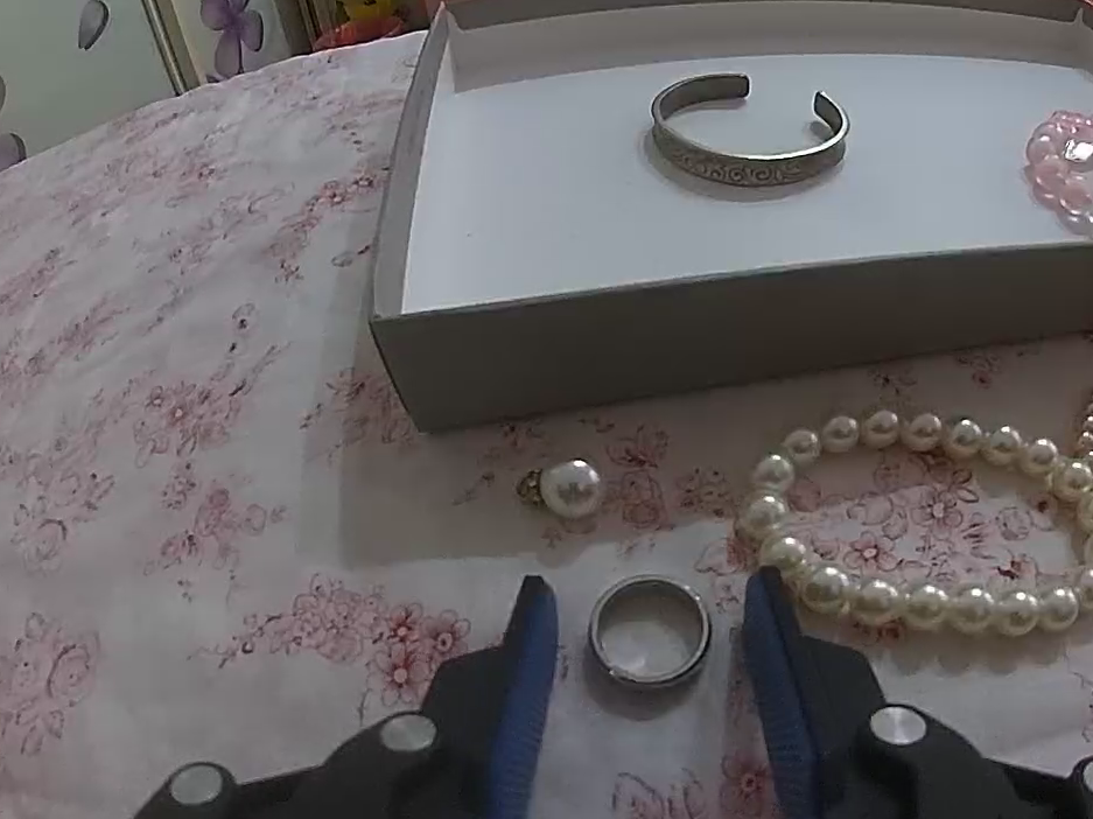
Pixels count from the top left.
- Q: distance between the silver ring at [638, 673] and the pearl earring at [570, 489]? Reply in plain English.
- As the crow flies, the silver ring at [638, 673] to the pearl earring at [570, 489] is 3.8 cm.
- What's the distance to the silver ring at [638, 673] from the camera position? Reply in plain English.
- The camera sees the silver ring at [638, 673] at a depth of 12.1 cm.
